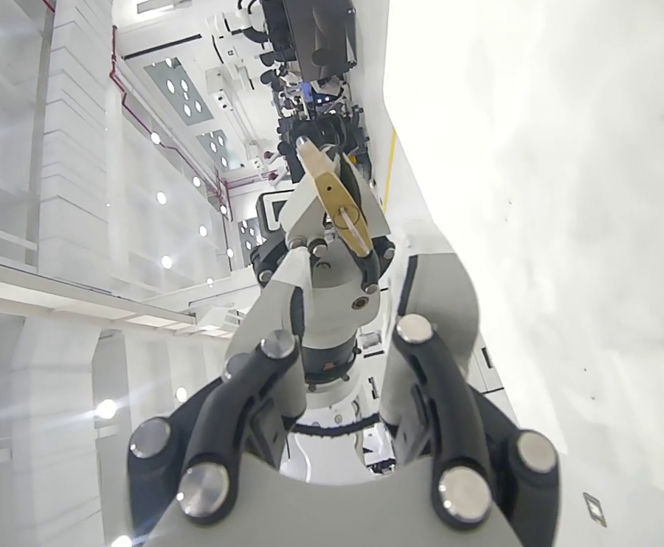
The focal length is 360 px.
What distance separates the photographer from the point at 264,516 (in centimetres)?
5.9

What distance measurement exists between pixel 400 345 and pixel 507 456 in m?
0.031

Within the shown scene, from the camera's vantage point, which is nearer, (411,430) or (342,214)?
(411,430)

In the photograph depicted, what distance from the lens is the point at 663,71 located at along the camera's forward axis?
156mm

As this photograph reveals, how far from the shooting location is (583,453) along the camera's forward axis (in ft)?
1.134

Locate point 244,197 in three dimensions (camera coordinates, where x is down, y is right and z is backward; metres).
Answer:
(-1.413, -1.603, -6.407)

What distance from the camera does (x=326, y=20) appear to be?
3247 millimetres

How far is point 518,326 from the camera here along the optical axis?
0.401 meters

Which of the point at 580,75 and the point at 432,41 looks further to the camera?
the point at 432,41

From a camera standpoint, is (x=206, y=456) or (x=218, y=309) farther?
(x=218, y=309)

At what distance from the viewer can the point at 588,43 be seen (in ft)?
0.631

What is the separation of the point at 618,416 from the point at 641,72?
24.9 cm

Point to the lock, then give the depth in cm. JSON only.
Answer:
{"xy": [336, 204], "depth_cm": 16.3}

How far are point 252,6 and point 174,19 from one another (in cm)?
199.7

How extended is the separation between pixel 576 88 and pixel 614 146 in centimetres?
4.5

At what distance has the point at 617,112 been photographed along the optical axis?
19.0 cm

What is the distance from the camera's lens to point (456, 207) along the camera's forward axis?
0.469 meters

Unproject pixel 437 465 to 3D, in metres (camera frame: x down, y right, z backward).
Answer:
(0.034, 0.019, -0.065)
